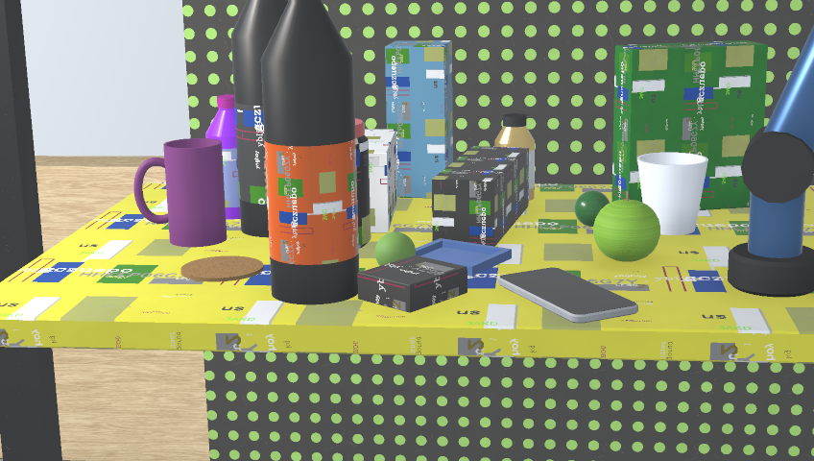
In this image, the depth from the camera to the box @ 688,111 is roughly 1.54 metres.
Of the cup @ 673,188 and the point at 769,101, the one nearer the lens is the cup @ 673,188.
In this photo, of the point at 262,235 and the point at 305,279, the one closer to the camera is the point at 305,279.
